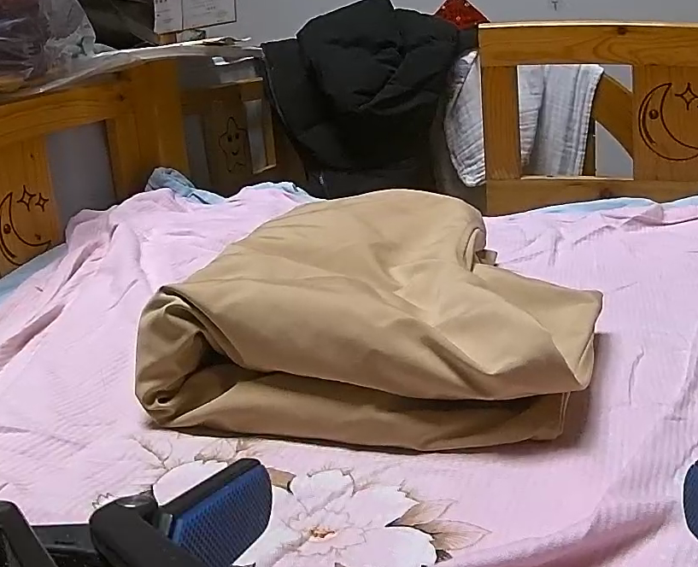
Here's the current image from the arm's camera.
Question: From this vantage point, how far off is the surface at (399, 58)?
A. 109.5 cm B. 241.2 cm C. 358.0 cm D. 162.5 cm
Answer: A

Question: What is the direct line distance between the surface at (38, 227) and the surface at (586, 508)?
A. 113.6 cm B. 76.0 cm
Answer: B

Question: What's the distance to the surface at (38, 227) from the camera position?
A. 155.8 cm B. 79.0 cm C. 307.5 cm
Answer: B

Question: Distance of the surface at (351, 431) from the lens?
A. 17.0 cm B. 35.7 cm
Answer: B

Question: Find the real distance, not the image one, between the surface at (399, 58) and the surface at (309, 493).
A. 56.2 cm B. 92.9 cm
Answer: B

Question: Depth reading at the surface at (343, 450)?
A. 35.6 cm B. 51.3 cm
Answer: A

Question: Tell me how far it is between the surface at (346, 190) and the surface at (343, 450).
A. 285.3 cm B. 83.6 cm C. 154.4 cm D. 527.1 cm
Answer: B

